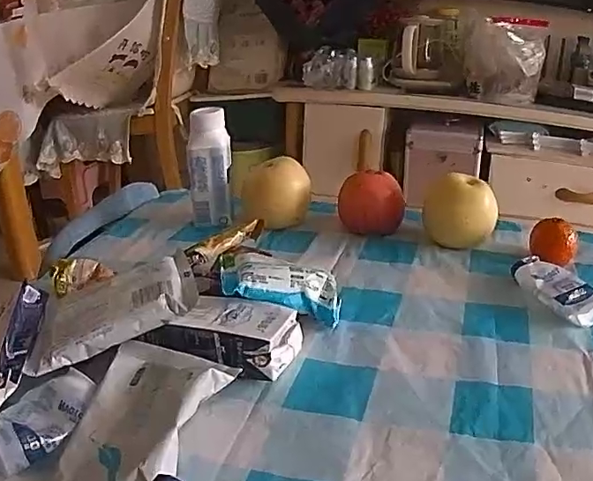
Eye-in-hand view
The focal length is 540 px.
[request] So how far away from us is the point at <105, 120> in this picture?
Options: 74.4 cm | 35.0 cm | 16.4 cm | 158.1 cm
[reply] 158.1 cm
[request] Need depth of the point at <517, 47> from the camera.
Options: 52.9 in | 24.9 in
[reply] 52.9 in
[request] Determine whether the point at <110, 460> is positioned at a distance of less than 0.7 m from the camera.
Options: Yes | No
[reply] Yes
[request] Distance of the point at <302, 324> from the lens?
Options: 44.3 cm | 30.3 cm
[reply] 44.3 cm
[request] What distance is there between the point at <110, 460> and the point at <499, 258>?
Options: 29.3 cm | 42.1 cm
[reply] 42.1 cm
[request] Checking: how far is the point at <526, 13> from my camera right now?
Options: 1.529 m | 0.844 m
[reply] 1.529 m
